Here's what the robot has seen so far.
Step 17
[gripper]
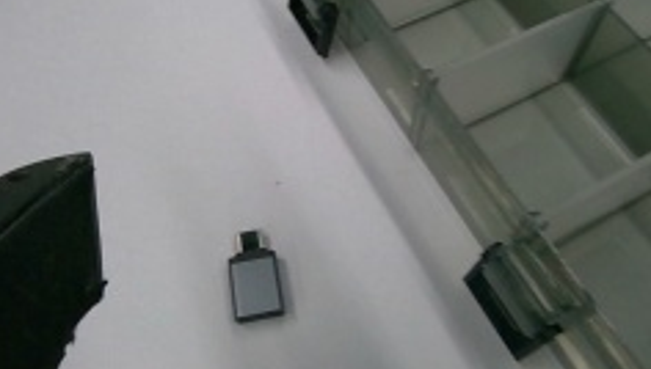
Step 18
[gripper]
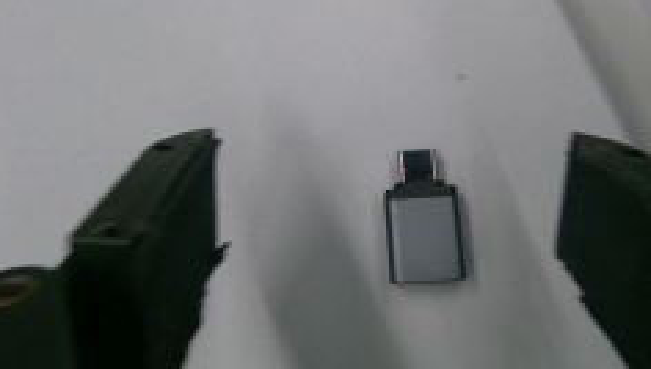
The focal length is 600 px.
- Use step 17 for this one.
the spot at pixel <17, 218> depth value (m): 0.071
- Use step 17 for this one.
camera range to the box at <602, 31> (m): 0.182
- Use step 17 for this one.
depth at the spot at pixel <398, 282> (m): 0.183
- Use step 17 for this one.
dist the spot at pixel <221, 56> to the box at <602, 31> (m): 0.131
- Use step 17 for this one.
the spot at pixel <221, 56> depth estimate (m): 0.221
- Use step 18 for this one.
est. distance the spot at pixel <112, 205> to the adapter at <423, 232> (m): 0.064
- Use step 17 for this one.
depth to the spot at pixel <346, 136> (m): 0.206
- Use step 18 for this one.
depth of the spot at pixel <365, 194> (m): 0.127
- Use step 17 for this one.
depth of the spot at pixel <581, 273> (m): 0.182
